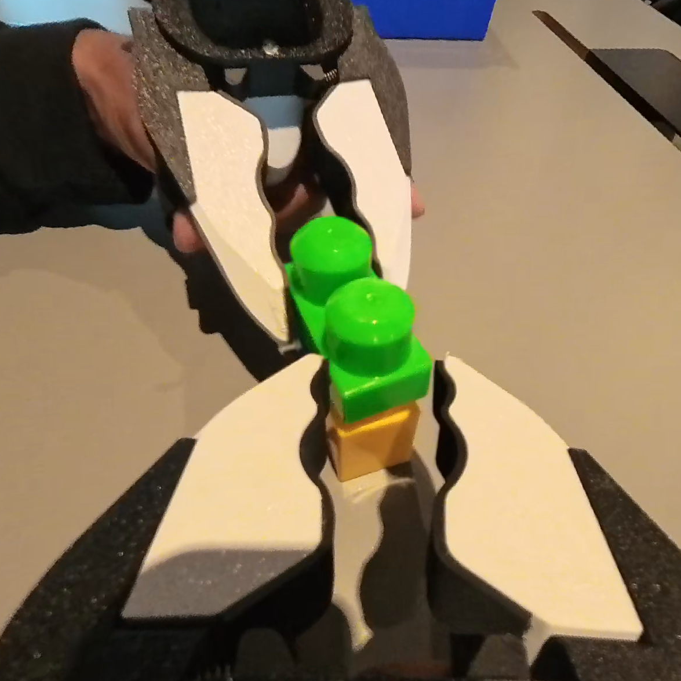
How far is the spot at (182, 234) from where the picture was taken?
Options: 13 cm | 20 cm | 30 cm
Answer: 20 cm
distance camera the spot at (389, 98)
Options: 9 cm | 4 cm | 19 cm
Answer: 19 cm
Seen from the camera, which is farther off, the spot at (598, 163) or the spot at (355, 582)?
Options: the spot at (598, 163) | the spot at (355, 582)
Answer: the spot at (598, 163)
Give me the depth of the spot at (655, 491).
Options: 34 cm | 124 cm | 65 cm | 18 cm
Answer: 18 cm
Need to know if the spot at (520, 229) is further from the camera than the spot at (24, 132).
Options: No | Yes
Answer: Yes
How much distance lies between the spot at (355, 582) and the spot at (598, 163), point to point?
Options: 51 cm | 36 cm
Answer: 36 cm
